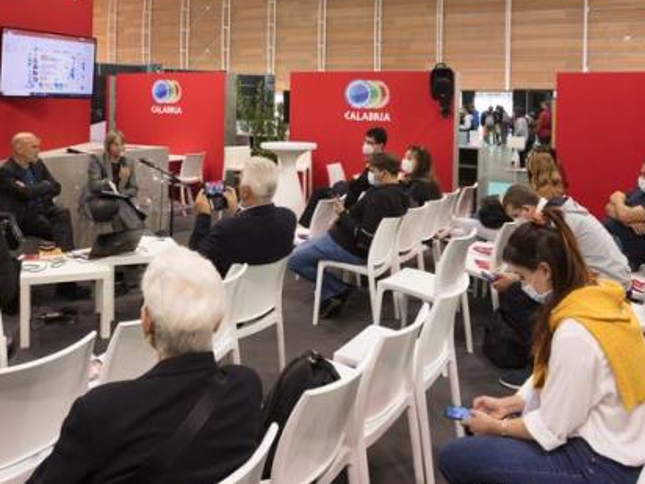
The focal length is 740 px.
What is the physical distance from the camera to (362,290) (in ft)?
21.6

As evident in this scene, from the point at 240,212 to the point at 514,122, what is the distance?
11.8 m

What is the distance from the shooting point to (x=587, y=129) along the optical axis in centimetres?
844

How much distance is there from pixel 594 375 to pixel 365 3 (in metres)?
14.9

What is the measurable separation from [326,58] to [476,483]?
15.0m

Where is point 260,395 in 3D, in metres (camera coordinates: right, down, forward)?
(-0.15, 0.37, 1.82)

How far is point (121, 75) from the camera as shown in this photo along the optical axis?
11944mm

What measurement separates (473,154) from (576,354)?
34.9 feet

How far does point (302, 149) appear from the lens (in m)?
9.24

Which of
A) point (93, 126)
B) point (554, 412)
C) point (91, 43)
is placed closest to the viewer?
point (554, 412)

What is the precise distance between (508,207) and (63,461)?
376cm

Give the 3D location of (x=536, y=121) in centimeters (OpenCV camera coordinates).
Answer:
(407, -231, 1427)

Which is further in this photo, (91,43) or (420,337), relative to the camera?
(91,43)

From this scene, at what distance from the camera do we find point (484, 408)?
2.69 m

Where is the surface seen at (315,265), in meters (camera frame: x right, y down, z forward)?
(-0.06, 0.18, 5.79)

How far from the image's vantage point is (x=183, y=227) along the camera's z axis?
31.6 ft

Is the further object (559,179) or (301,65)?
(301,65)

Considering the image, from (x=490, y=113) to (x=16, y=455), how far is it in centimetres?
1391

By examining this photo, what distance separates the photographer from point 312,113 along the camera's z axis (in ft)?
34.2

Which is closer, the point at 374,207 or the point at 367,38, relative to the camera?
the point at 374,207

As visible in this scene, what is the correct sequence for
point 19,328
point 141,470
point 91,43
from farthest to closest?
point 91,43
point 19,328
point 141,470

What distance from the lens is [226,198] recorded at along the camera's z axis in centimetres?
483

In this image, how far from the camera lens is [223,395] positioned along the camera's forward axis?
1.69 m
